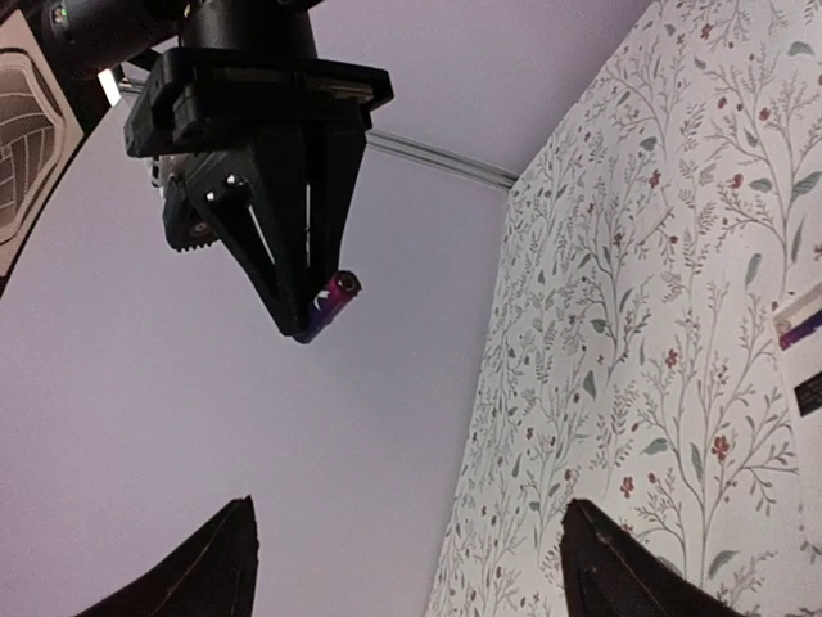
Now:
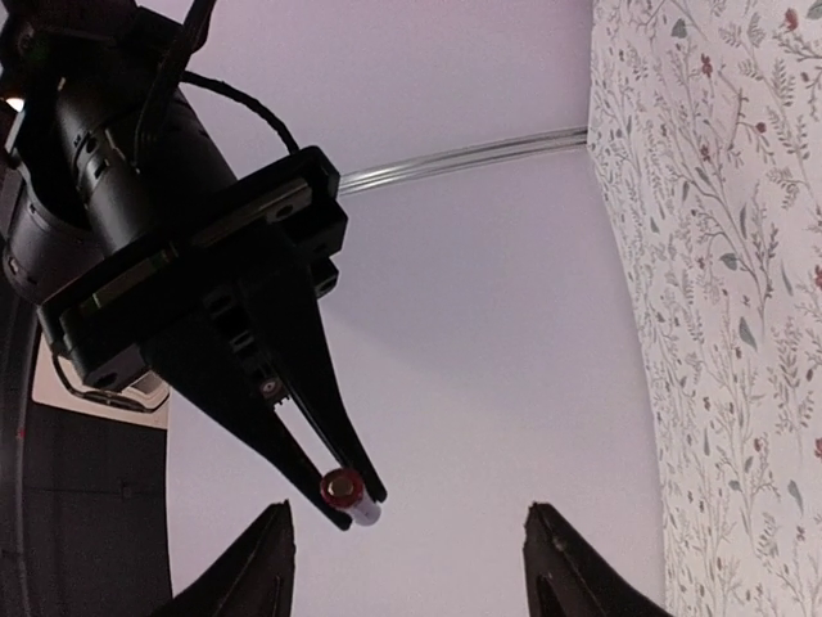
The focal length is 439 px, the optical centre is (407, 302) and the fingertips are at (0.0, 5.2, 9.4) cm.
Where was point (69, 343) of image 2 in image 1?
[189, 92]
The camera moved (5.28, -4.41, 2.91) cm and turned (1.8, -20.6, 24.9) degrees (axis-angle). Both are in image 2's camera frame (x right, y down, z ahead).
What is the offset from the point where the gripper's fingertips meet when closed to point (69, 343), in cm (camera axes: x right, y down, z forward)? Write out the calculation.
Match in image 1: (189, 92)
Lens distortion: too large to triangulate
Depth ≈ 9.2 cm
Right of the camera ≈ -8.9 cm
Down from the camera ≈ 1.1 cm
Offset = (right, down, depth) - fingertips = (-8.9, 1.1, 9.2) - (0.0, 5.2, 9.4) = (-8.9, -4.1, -0.2) cm
Between the fingers? no
